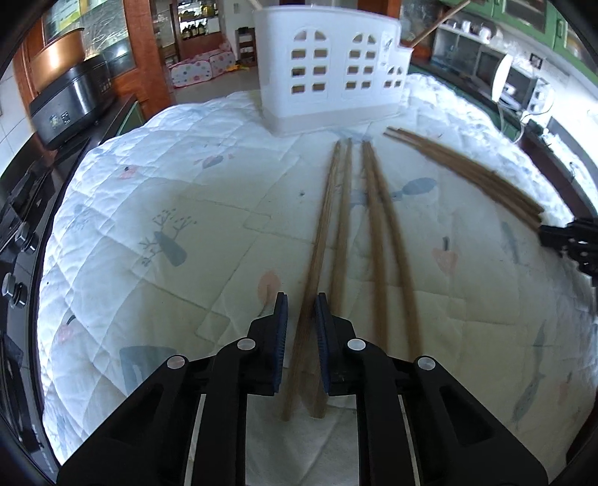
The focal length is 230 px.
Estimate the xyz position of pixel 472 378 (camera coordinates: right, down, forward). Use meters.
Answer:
(0.109, 0.087, 0.097)

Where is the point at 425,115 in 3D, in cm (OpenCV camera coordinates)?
(20.1, -20.5, 29.4)

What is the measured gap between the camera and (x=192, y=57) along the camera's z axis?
267.9 cm

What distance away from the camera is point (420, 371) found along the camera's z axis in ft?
0.186

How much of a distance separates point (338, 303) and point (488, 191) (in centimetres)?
22.2

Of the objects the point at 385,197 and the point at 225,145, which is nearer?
the point at 385,197

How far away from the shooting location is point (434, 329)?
119 mm

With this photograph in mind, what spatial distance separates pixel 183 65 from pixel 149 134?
3.741 meters

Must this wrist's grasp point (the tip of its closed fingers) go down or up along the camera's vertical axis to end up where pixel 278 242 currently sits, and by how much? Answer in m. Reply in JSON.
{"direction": "up", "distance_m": 0.035}

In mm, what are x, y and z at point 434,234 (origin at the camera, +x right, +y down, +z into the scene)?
(104, -6, 159)

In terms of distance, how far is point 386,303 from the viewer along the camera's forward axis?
13.0 centimetres

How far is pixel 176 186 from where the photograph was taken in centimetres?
18.9

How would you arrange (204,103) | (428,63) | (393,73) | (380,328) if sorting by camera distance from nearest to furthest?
(380,328)
(393,73)
(204,103)
(428,63)

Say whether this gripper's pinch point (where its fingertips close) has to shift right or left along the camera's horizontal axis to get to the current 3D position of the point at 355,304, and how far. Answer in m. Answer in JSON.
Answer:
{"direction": "right", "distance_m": 0.032}

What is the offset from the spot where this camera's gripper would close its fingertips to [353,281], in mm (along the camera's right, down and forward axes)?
(32, -10, 9)

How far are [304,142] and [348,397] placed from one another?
0.224m

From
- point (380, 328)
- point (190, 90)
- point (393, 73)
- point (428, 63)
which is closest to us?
point (380, 328)

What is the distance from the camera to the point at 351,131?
0.241 meters

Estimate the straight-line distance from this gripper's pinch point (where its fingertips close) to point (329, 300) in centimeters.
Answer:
1.7

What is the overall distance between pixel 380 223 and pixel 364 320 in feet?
0.240

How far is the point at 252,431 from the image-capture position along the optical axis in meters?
0.088

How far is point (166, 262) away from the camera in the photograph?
0.145 metres

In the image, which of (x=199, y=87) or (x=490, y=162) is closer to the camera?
(x=490, y=162)

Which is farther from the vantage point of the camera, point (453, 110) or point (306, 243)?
point (453, 110)

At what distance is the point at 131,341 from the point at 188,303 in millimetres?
52

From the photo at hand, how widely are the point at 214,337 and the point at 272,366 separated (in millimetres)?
68

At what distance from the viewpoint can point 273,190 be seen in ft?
0.601
